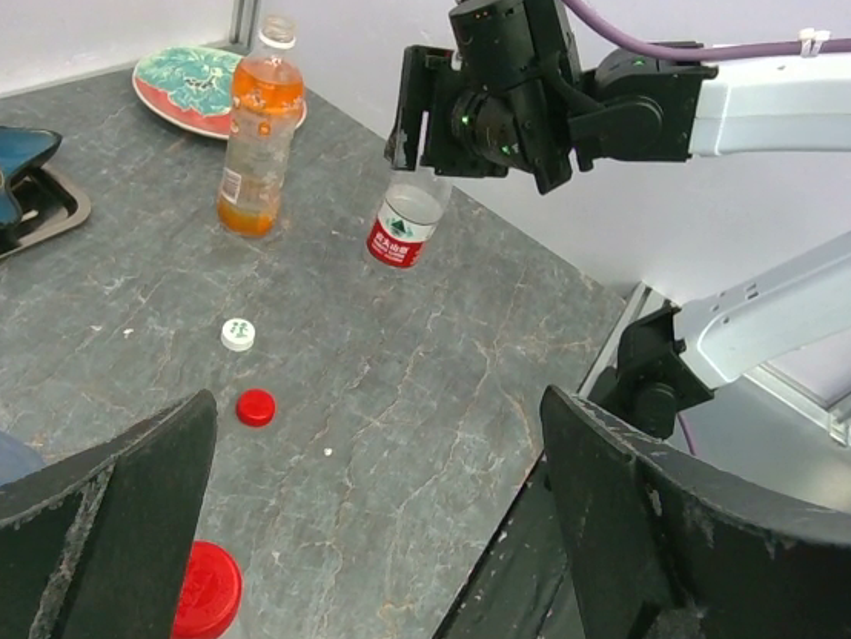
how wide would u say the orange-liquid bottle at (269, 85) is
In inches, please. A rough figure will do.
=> About 2 in.
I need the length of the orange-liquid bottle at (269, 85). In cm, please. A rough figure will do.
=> About 22 cm.
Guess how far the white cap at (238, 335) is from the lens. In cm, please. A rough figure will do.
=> About 54 cm.
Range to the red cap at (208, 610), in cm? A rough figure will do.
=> About 19 cm.
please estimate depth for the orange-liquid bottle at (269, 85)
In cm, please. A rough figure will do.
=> About 52 cm.
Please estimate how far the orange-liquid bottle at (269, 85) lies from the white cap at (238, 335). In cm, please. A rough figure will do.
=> About 22 cm.
